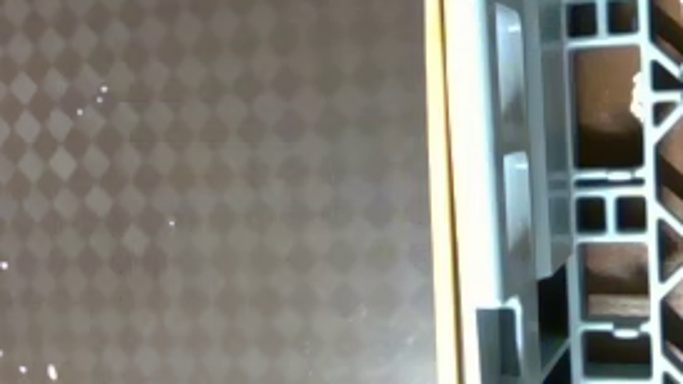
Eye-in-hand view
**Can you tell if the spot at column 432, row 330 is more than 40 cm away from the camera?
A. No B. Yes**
A

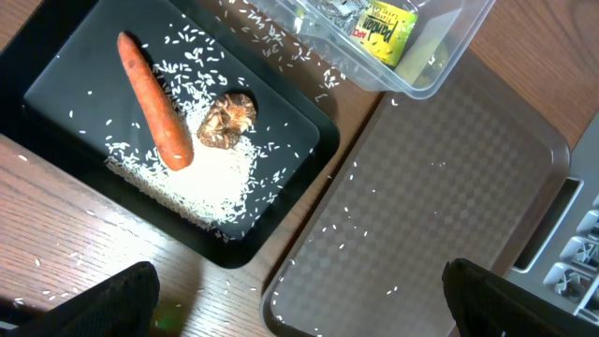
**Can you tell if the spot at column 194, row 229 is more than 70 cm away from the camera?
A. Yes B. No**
B

